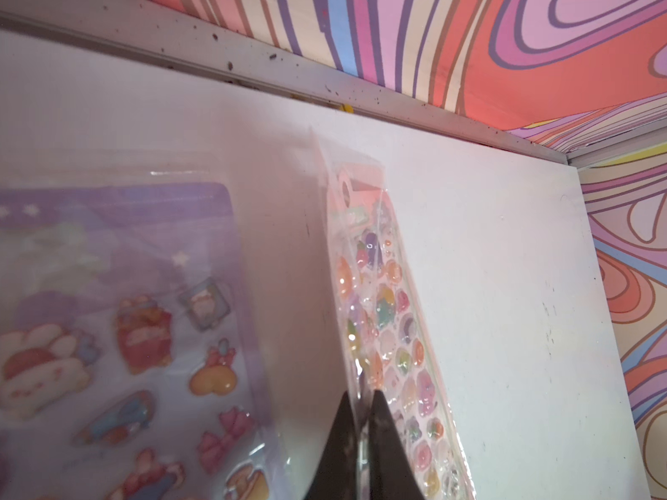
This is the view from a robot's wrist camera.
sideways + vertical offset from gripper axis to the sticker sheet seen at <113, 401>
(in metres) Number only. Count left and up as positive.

[0.062, 0.024]

